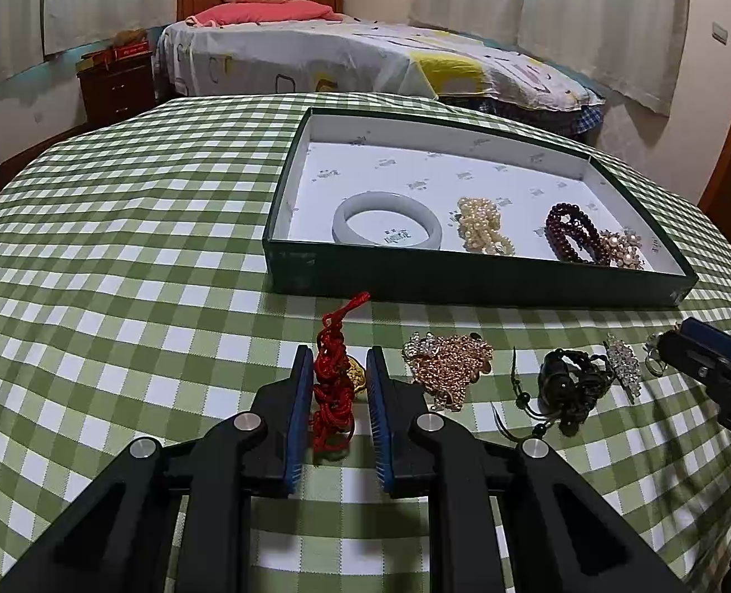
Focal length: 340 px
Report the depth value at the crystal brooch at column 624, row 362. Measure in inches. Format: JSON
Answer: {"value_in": 6.2}
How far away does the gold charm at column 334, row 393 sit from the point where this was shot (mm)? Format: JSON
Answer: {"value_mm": 109}
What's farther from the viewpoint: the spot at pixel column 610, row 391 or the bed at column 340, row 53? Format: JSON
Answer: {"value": "bed at column 340, row 53"}
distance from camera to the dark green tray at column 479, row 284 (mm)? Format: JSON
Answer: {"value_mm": 171}
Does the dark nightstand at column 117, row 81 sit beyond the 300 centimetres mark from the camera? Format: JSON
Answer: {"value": false}
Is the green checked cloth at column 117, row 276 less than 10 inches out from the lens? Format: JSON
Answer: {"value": true}
